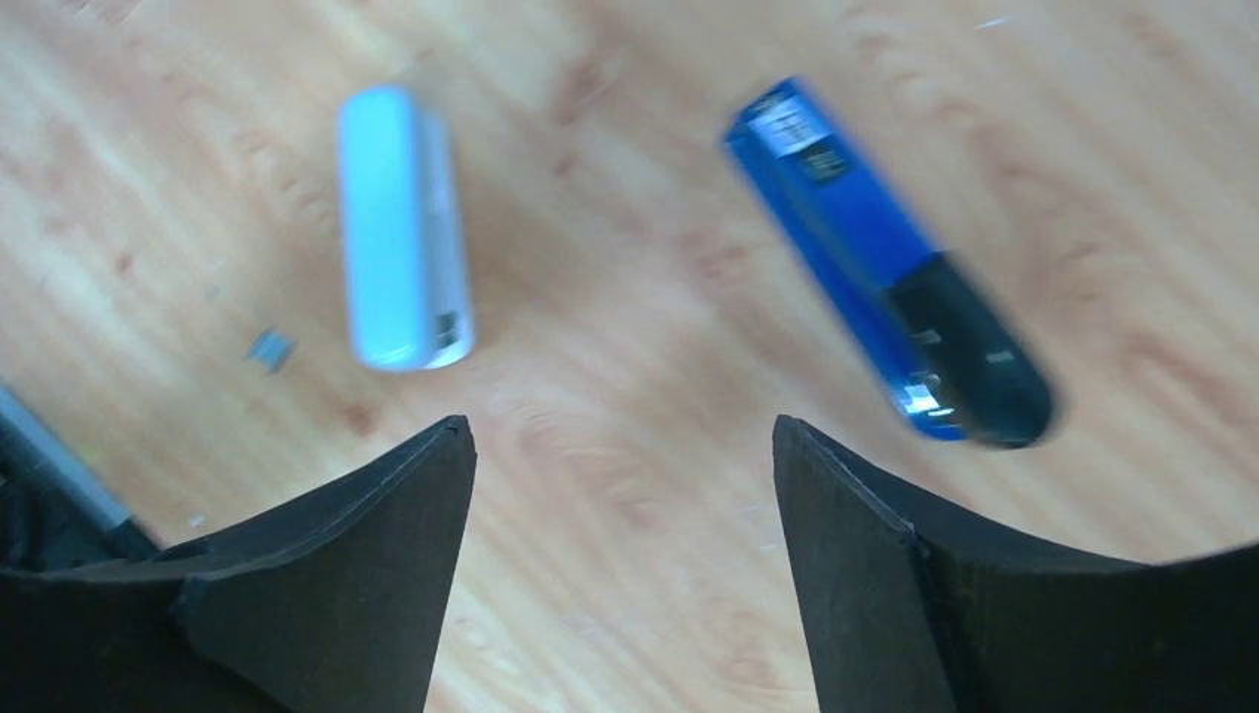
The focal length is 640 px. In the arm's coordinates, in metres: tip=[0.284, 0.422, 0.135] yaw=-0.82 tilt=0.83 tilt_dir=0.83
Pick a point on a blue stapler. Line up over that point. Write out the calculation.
Blue stapler: at (968, 386)
Going straight down, the gripper lands at: (650, 381)
Error right in the picture ~ 0.102 m
Error up in the picture ~ 0.004 m
Picture right, in the arm's axes = (cos(yaw), sin(yaw)) = (cos(-0.82), sin(-0.82)) = (0.682, -0.731)
Picture up, in the arm's axes = (-sin(yaw), cos(yaw)) = (0.731, 0.682)
Move = error right * picture right + error up * picture up = 0.102 * (0.682, -0.731) + 0.004 * (0.731, 0.682) = (0.072, -0.072) m
New position = tip + move = (0.284, 0.422) + (0.072, -0.072) = (0.356, 0.350) m
Length of the move = sqrt(0.072**2 + (-0.072)**2) = 0.102 m
Lined up before moving (within 0.02 m)? 0.102 >= 0.02, so no
